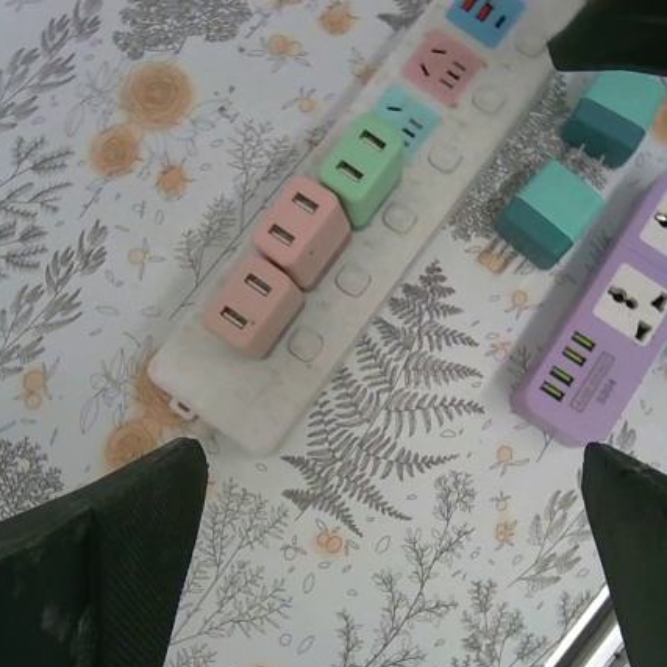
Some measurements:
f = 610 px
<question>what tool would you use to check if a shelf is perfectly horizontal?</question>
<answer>a spirit level</answer>
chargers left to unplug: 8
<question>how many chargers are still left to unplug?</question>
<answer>8 chargers</answer>
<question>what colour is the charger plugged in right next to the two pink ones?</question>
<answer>green</answer>
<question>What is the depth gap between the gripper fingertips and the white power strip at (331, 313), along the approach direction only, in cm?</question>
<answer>14.7 cm</answer>
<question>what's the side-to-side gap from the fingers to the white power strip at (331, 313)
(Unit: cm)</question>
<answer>left by 3.1 cm</answer>
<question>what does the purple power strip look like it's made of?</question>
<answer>it looks like it's made of plastic.</answer>
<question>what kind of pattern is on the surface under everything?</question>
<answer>flowers, ferns and leafy sprigs</answer>
